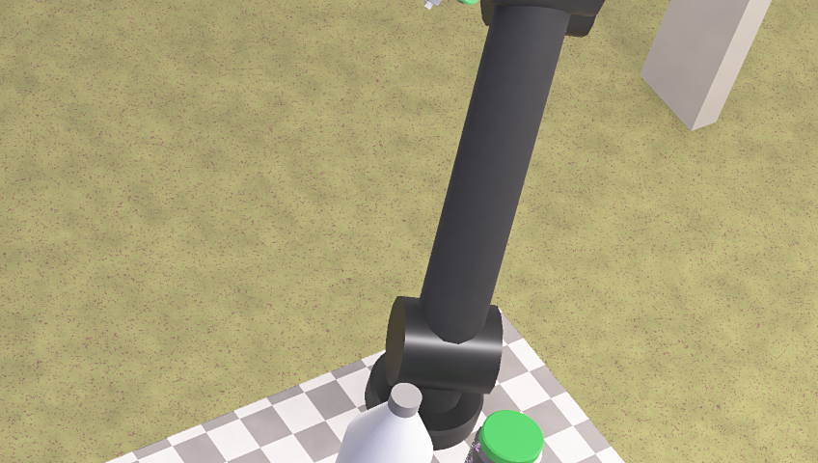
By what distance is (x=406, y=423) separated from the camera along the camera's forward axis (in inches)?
88.48

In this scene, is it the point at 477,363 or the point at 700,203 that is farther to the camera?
the point at 700,203

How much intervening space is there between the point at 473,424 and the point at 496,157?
1.198ft

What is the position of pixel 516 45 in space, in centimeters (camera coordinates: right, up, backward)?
(10.5, 18.1, -231.1)

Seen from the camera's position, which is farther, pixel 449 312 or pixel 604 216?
pixel 604 216

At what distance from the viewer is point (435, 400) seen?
2.57 metres

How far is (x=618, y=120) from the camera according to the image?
14.326 ft

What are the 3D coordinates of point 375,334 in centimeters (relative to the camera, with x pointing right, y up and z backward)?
(-5.5, -16.9, -388.9)

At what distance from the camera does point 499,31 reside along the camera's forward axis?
2.32 meters

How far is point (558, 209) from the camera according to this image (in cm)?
417.7

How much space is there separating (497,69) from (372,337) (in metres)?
1.59

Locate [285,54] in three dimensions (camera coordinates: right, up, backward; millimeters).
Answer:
(-225, 321, -4283)

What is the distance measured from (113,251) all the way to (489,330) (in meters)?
1.47

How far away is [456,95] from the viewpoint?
4.31 metres

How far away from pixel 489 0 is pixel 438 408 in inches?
20.38

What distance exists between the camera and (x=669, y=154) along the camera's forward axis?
4335 mm

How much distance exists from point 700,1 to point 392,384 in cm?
188.3

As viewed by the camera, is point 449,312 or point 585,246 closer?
point 449,312

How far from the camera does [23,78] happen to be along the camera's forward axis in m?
4.10

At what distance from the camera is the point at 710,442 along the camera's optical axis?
3897 millimetres

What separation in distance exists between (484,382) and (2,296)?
1432mm
